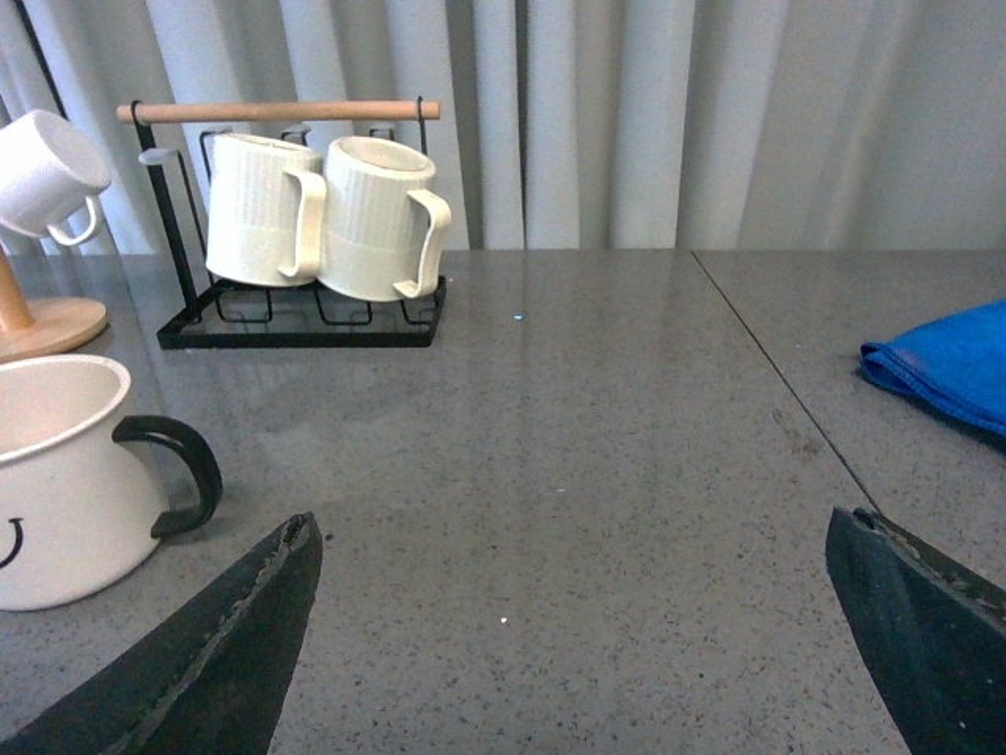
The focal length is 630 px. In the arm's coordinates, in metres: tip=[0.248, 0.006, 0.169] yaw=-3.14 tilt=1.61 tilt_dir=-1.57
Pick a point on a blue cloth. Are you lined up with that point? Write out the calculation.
Blue cloth: pixel (948, 362)
Going straight down, the gripper lands: below the image
Gap right in the image: about 0.294 m
Gap up in the image: about 0.312 m
Image right, in the arm's axes = (cos(yaw), sin(yaw)) = (cos(-3.14), sin(-3.14)) = (-1.000, -0.002)
Image up, in the arm's axes = (-sin(yaw), cos(yaw)) = (0.002, -1.000)
Move = gap right * image right + gap up * image up = 0.294 * (-1.000, -0.002) + 0.312 * (0.002, -1.000) = (-0.293, -0.313) m
Target = tip + move = (0.248, 0.006) + (-0.293, -0.313) = (-0.045, -0.307) m
Length of the move = sqrt((-0.293)^2 + (-0.313)^2) = 0.429 m
Lined up (within 0.02 m)? 0.429 >= 0.02, so no
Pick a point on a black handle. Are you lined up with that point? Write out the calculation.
Black handle: pixel (162, 431)
Going straight down, the gripper lands: below the image
Gap right in the image: about -0.165 m
Gap up in the image: about 0.158 m
Image right, in the arm's axes = (cos(yaw), sin(yaw)) = (cos(-3.14), sin(-3.14)) = (-1.000, -0.002)
Image up, in the arm's axes = (-sin(yaw), cos(yaw)) = (0.002, -1.000)
Move = gap right * image right + gap up * image up = -0.165 * (-1.000, -0.002) + 0.158 * (0.002, -1.000) = (0.165, -0.158) m
Target = tip + move = (0.248, 0.006) + (0.165, -0.158) = (0.413, -0.152) m
Length of the move = sqrt(0.165^2 + (-0.158)^2) = 0.228 m
Lined up (within 0.02 m)? 0.228 >= 0.02, so no
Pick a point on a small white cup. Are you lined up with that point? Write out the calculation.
Small white cup: pixel (385, 220)
Going straight down, the gripper lands: below the image
Gap right in the image: about -0.092 m
Gap up in the image: about 0.358 m
Image right, in the arm's axes = (cos(yaw), sin(yaw)) = (cos(-3.14), sin(-3.14)) = (-1.000, -0.002)
Image up, in the arm's axes = (-sin(yaw), cos(yaw)) = (0.002, -1.000)
Move = gap right * image right + gap up * image up = -0.092 * (-1.000, -0.002) + 0.358 * (0.002, -1.000) = (0.093, -0.358) m
Target = tip + move = (0.248, 0.006) + (0.093, -0.358) = (0.341, -0.352) m
Length of the move = sqrt(0.093^2 + (-0.358)^2) = 0.370 m
Lined up (within 0.02 m)? 0.370 >= 0.02, so no
